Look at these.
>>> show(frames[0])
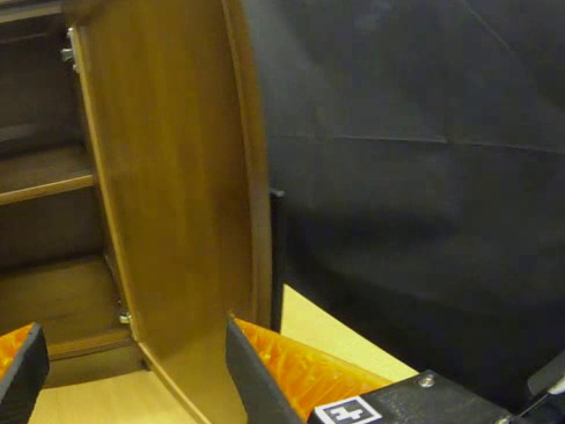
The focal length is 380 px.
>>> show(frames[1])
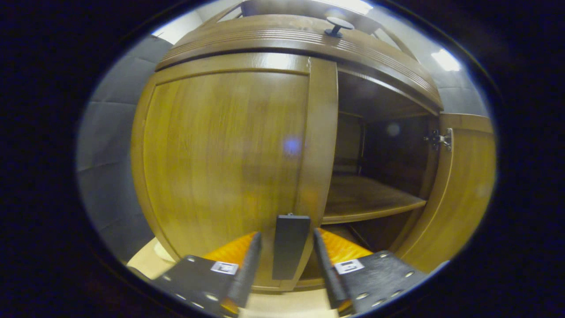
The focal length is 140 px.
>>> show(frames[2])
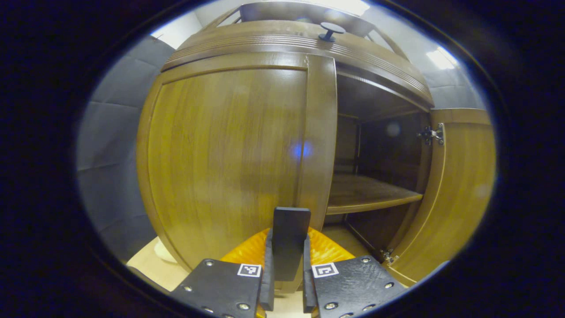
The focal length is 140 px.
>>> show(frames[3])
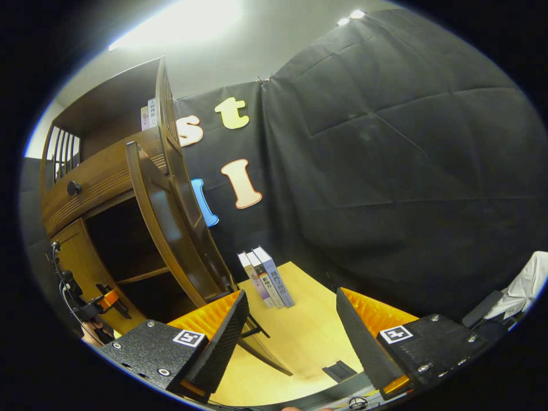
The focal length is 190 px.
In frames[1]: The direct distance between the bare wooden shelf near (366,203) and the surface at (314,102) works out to 0.211 m.
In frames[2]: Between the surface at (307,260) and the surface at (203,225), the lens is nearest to the surface at (307,260).
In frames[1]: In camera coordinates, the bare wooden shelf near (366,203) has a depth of 0.213 m.
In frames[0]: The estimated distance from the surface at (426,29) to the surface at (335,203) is 0.496 m.
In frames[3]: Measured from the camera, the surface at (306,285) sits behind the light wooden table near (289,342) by 0.285 m.
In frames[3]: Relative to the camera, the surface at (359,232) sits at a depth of 0.681 m.
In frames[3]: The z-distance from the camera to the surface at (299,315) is 0.484 m.
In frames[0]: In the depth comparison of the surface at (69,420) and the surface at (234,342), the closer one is the surface at (234,342).
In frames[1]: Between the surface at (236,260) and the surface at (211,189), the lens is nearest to the surface at (236,260).
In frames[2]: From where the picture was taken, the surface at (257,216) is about 0.156 m away.
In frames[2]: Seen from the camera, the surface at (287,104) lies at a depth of 0.143 m.
